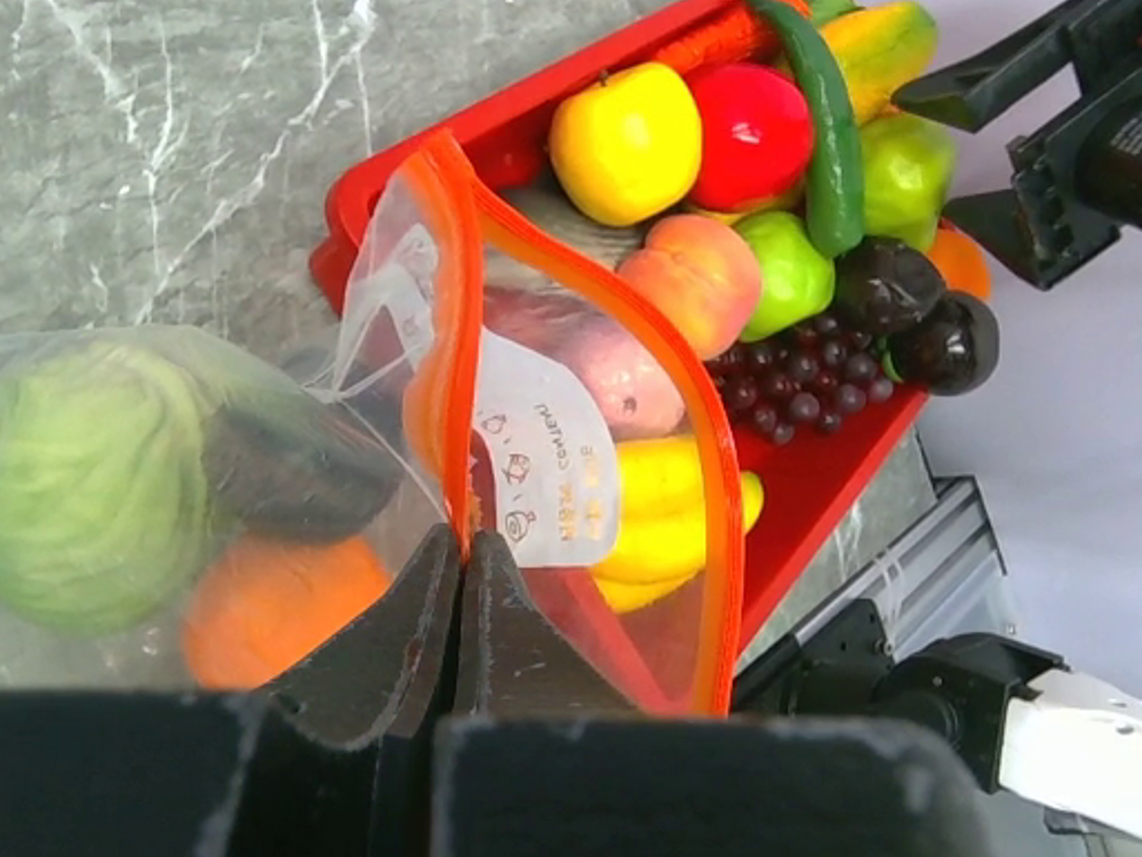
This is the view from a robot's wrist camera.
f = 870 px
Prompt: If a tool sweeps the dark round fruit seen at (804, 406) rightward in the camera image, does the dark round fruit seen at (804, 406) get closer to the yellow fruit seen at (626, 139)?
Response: No.

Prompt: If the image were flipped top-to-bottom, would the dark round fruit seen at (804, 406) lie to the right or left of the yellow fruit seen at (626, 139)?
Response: Right.

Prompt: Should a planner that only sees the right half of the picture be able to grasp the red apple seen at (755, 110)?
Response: Yes.

